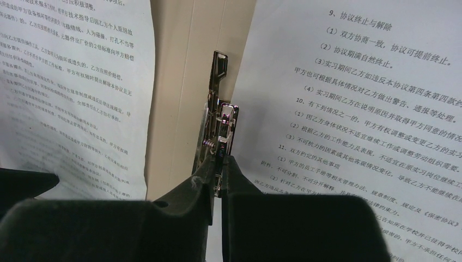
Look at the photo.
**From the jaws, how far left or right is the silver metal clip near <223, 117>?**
0.3 centimeters to the right

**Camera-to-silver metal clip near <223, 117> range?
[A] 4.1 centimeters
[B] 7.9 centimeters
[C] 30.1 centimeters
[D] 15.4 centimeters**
D

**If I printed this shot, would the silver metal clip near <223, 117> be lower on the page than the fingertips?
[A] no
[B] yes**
A

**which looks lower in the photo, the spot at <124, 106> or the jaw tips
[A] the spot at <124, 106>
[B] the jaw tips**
B

